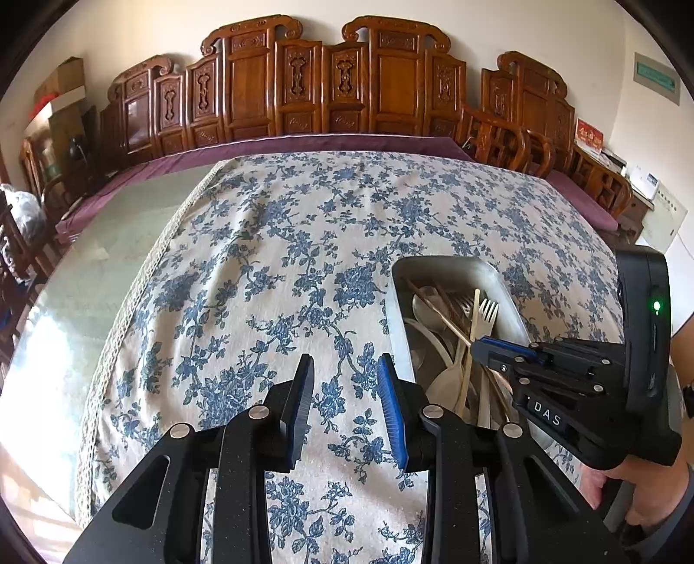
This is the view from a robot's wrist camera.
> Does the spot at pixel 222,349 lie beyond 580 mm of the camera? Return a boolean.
false
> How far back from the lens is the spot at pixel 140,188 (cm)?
53.3 cm
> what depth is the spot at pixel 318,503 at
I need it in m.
0.161 m
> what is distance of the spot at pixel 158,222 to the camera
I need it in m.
0.410 m
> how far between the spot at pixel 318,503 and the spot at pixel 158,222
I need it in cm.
52.2 cm
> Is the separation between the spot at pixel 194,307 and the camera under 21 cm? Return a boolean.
false
